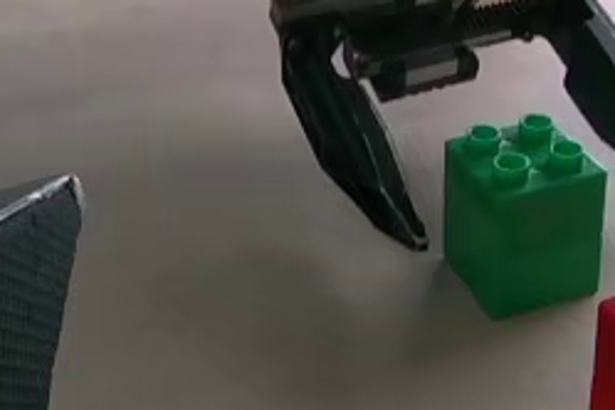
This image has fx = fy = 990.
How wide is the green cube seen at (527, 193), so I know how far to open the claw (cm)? The green cube seen at (527, 193) is approximately 4.1 cm in width.
